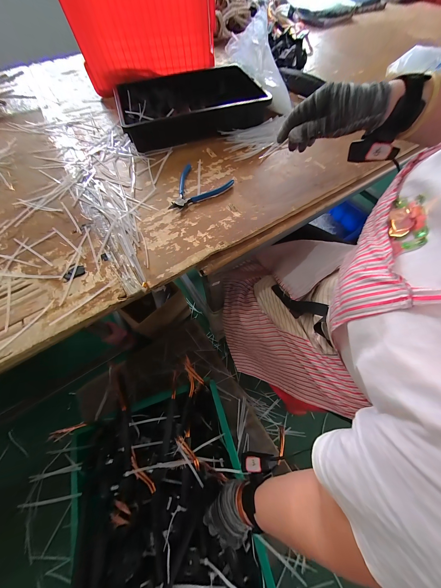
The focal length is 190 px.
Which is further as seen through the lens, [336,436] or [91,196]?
[91,196]

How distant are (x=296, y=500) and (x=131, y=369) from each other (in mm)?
739

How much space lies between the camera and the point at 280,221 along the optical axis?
0.389m

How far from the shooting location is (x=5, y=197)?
42.7cm

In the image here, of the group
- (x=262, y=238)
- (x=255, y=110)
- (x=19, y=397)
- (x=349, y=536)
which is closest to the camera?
(x=349, y=536)

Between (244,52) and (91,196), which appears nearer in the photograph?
(91,196)

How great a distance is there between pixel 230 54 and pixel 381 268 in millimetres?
661

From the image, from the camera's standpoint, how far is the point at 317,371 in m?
0.368

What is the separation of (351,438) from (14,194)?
2.361 feet

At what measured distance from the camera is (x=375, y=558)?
155 millimetres

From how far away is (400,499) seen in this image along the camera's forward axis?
0.408 ft

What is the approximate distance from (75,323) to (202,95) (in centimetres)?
72.8

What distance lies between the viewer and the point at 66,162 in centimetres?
47.0

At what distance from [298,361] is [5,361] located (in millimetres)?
484

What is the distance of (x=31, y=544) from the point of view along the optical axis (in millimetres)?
683

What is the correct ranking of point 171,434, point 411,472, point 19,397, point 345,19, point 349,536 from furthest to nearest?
point 345,19, point 19,397, point 171,434, point 349,536, point 411,472

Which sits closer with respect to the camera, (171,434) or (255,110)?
(255,110)

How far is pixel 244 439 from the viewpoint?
701mm

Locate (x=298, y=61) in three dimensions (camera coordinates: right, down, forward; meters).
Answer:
(0.238, -0.708, 0.586)

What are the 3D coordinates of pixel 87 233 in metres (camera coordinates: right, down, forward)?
(-0.254, -0.115, 0.366)

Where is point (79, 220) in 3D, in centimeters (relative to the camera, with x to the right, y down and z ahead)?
(-28.2, -14.8, 38.4)

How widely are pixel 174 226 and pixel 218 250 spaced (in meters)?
0.105

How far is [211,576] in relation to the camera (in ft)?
1.271
